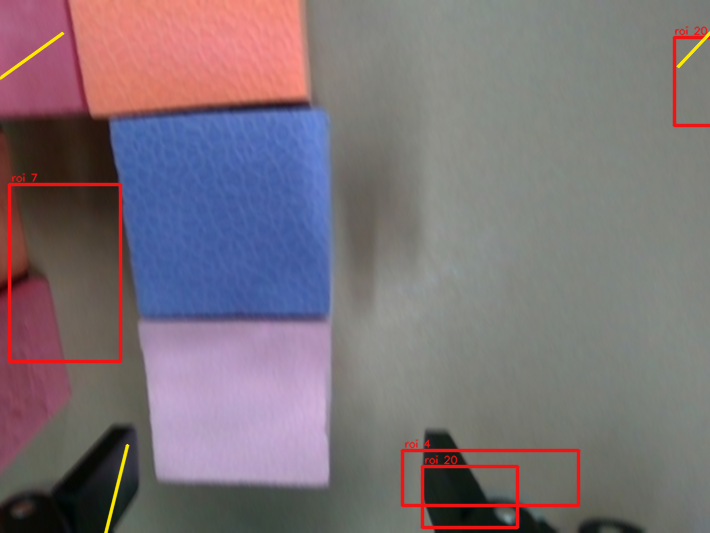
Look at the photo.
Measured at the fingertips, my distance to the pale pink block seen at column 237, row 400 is 27 mm.
